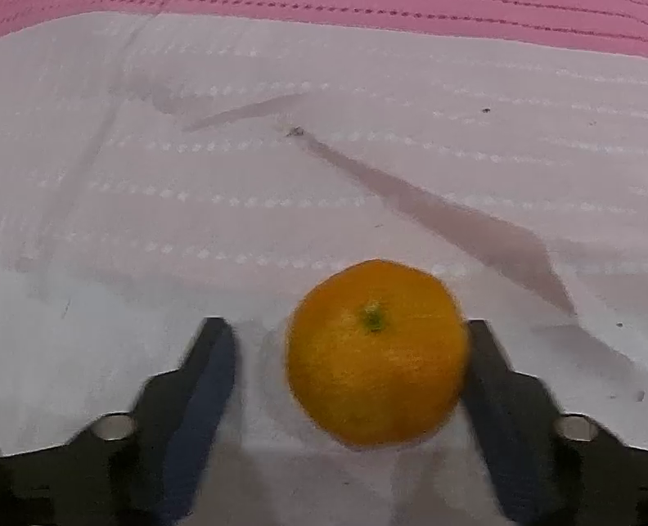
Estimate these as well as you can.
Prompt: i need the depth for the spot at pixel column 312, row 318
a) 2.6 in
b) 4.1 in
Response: b

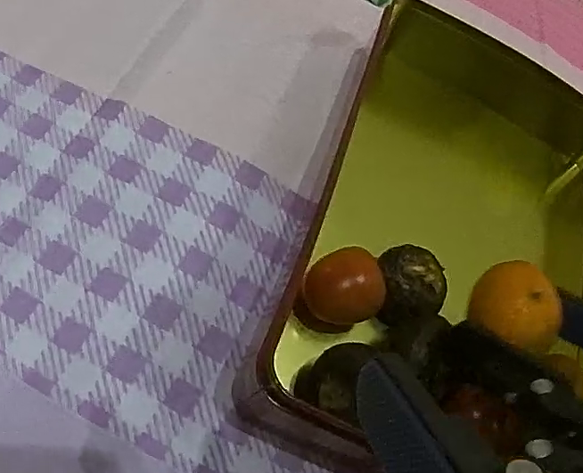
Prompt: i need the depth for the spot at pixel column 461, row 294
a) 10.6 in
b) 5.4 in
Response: a

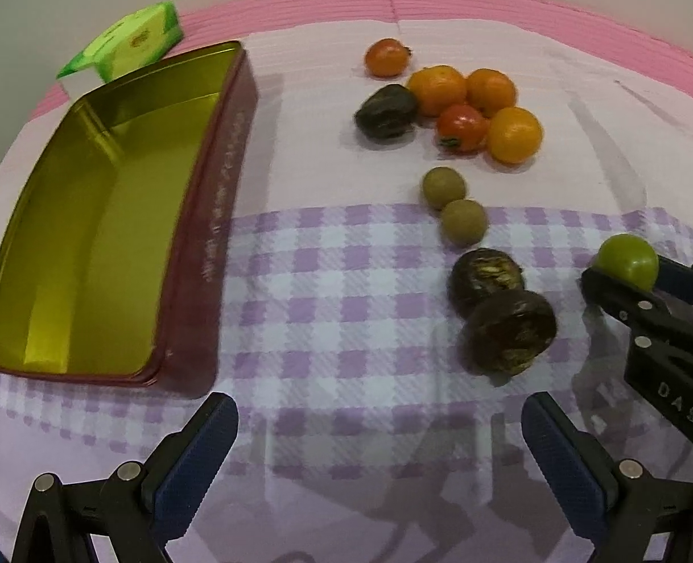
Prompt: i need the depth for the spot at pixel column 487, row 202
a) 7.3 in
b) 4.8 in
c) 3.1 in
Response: a

